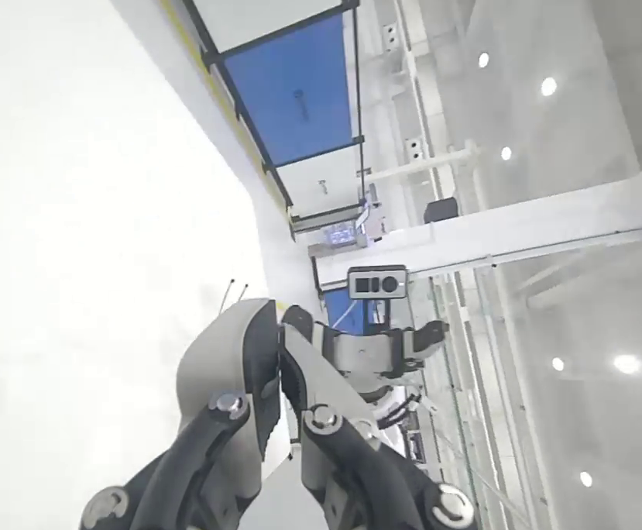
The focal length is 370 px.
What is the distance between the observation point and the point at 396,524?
0.197 feet

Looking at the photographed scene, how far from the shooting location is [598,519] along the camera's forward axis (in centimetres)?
360.4

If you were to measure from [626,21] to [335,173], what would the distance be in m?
2.249

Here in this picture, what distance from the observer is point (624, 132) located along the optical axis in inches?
120.27

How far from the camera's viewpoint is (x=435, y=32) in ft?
17.175

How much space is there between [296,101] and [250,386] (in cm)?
266.9

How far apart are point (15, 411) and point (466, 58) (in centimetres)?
578.4

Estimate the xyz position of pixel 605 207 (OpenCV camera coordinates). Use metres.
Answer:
(2.026, -0.397, 2.879)

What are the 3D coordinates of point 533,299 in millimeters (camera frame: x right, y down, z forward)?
(2465, 421, 4474)

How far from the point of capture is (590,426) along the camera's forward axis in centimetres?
369.9

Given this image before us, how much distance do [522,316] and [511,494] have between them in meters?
2.422

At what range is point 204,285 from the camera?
492 millimetres

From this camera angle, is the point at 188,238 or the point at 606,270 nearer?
the point at 188,238

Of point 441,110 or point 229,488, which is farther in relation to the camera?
point 441,110

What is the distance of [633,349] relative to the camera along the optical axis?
320.5cm

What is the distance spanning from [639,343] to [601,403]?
789mm

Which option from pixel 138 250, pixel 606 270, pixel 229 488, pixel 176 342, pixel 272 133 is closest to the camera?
pixel 229 488

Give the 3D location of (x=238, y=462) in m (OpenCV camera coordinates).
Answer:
(-0.021, 0.050, 0.083)

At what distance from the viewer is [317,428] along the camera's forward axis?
79mm

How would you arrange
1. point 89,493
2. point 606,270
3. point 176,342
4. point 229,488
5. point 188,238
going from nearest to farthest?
point 229,488, point 89,493, point 176,342, point 188,238, point 606,270

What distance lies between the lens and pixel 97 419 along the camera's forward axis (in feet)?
0.779

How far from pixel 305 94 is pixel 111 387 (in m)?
2.536

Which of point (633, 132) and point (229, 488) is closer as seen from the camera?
point (229, 488)
